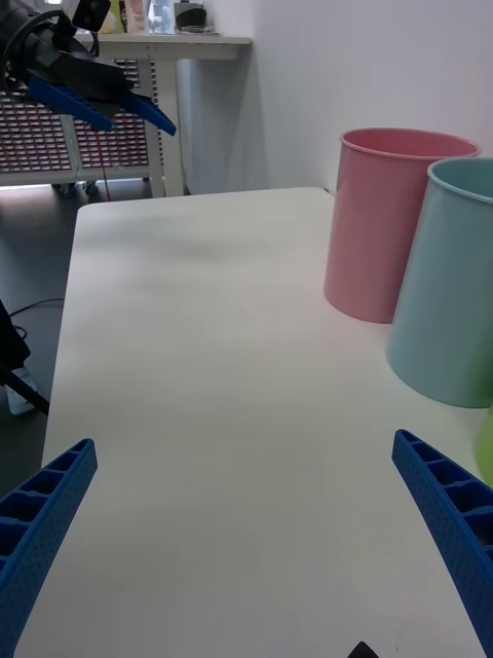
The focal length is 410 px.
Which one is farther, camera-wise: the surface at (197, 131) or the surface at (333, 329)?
The surface at (197, 131), it's more distant.
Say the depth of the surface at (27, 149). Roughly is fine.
Estimated at 3.29 m.
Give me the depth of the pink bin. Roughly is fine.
Its depth is about 0.47 m.
